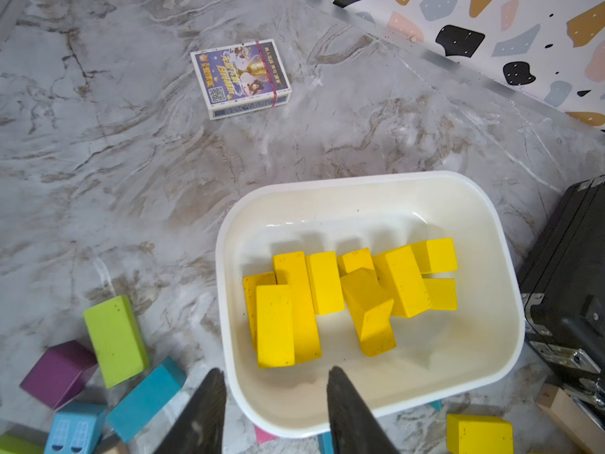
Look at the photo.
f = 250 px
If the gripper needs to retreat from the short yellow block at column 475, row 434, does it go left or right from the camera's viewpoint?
left
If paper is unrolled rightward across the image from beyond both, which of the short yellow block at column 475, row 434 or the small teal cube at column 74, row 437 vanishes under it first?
the small teal cube
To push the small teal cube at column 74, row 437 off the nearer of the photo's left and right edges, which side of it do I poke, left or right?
right
